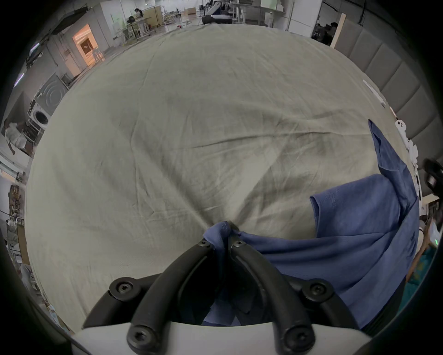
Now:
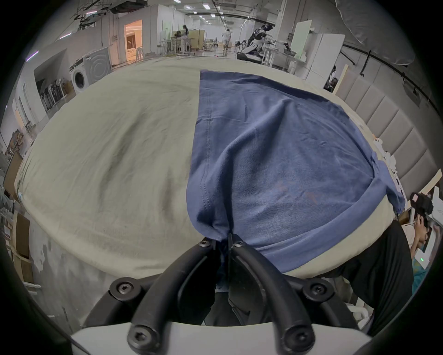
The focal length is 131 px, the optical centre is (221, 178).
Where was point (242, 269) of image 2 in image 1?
on the gripper
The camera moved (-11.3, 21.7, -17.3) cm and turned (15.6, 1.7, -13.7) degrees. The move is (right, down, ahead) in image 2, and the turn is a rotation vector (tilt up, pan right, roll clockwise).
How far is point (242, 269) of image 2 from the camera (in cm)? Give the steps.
Same point in image 1: it moves with the camera, so can't triangulate
Estimated depth ≈ 7.8 cm
